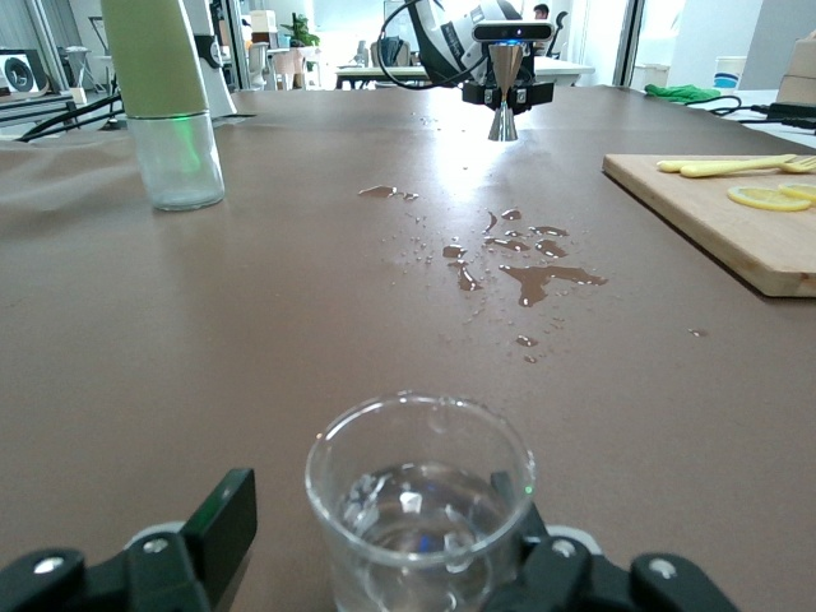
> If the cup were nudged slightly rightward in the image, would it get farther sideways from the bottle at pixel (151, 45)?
yes
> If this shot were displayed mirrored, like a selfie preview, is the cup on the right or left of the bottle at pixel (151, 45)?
left
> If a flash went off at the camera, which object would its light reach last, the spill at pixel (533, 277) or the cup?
the spill
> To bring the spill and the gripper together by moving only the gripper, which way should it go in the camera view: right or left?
right
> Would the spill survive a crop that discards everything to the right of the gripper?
no
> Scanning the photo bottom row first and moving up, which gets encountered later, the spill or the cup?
the spill
